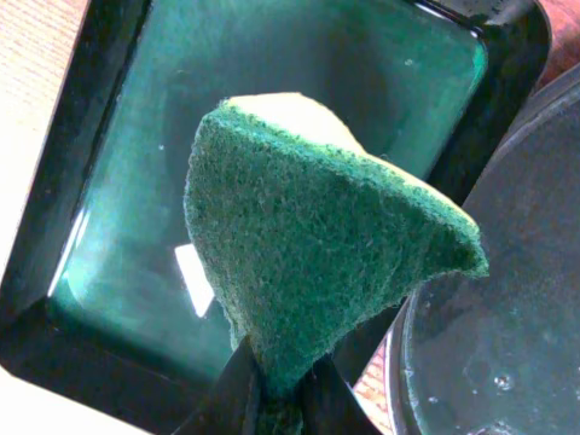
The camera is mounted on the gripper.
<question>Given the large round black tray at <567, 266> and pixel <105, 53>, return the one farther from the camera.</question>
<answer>large round black tray at <567, 266></answer>
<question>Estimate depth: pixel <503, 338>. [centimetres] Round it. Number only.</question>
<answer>24</answer>
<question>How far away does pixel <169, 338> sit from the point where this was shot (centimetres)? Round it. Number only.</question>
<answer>24</answer>
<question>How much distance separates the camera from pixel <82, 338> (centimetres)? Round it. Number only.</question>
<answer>24</answer>
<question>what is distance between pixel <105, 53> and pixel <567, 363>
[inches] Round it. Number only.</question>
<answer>12</answer>
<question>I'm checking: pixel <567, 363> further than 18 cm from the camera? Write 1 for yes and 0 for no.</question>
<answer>1</answer>
